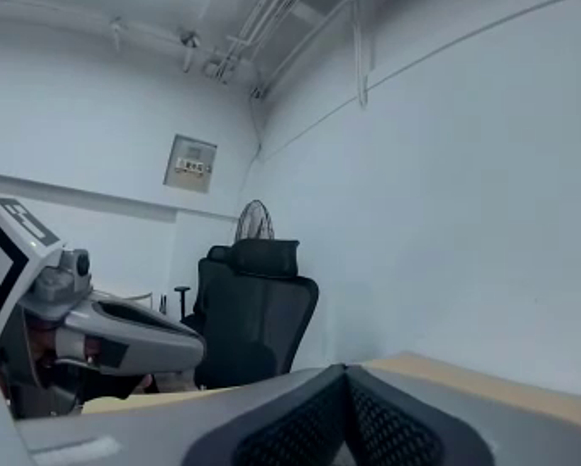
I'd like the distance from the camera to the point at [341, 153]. 55.2 inches.
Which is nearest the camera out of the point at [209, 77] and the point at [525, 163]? The point at [525, 163].
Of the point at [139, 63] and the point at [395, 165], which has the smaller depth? The point at [395, 165].
